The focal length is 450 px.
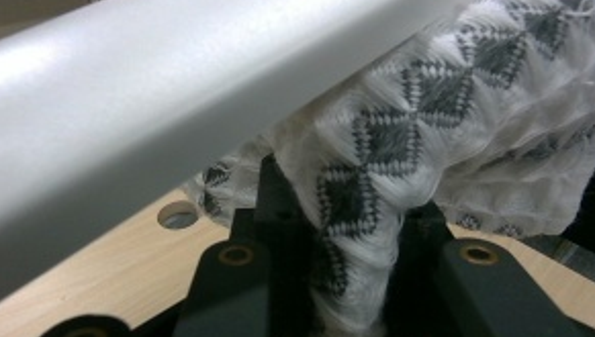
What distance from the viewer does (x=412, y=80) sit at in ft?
0.241

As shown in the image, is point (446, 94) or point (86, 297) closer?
point (446, 94)

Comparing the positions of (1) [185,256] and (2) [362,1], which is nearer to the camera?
(2) [362,1]

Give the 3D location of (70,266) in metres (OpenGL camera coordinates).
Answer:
(-0.231, -0.100, -0.451)

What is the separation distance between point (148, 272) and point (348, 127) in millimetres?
418

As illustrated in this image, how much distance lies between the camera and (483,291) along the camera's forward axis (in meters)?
0.064

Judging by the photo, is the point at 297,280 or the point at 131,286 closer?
the point at 297,280

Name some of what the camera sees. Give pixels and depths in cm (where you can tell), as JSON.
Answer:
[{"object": "lamp bar", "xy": [168, 82]}, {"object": "patterned cloth", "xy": [432, 113], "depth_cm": 7.5}]

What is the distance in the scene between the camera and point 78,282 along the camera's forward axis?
43.3 cm

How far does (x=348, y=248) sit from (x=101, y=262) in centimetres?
44.1

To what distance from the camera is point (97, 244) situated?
475 mm

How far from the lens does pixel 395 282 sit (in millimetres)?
82

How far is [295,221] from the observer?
0.078 meters

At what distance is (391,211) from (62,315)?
16.48 inches

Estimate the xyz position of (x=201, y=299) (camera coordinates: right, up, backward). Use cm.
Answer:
(-1.3, -1.8, -6.2)

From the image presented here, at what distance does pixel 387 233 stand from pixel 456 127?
0.072ft

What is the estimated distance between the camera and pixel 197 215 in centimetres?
51.5

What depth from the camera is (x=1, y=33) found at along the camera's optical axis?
133.6 centimetres
